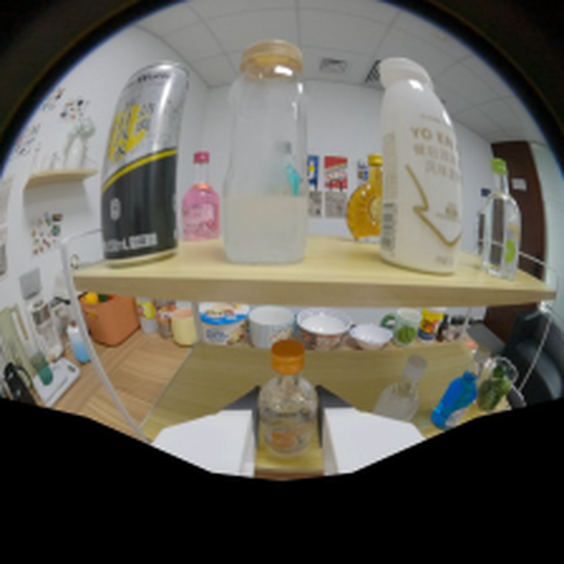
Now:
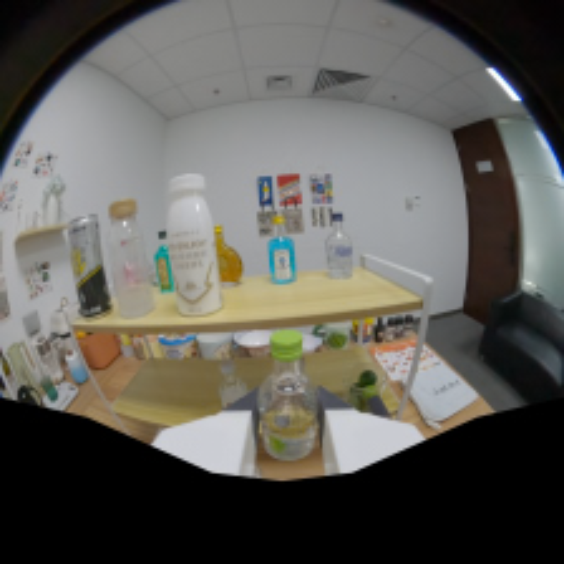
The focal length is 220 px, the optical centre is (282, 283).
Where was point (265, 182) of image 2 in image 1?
[311, 161]
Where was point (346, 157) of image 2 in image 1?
hidden
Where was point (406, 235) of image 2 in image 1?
hidden
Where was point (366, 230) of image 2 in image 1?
hidden
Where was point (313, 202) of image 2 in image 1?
hidden
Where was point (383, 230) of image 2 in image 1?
hidden
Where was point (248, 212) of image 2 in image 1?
hidden
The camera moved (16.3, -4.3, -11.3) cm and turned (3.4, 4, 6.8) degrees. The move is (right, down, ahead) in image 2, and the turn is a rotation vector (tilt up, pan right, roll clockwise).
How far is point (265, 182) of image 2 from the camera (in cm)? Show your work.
In image 1: (311, 161)
Lens distortion: too large to triangulate
Depth by eye ≈ 186.2 cm
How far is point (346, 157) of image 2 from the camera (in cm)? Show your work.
In image 1: hidden, so can't triangulate
Depth by eye ≈ 181.8 cm
